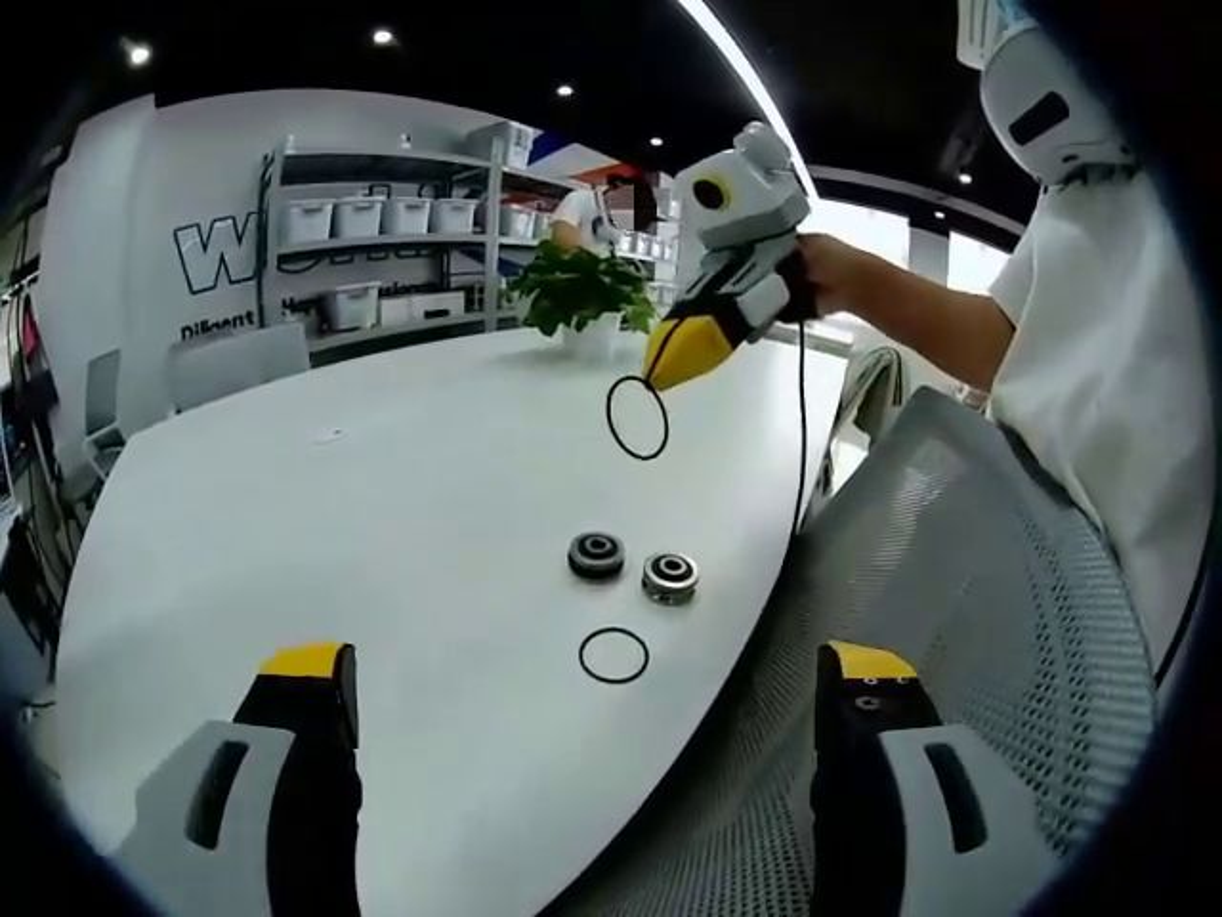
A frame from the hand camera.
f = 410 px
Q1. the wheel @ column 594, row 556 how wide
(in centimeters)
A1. Around 4 cm

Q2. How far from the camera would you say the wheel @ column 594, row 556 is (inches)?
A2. Around 12 in

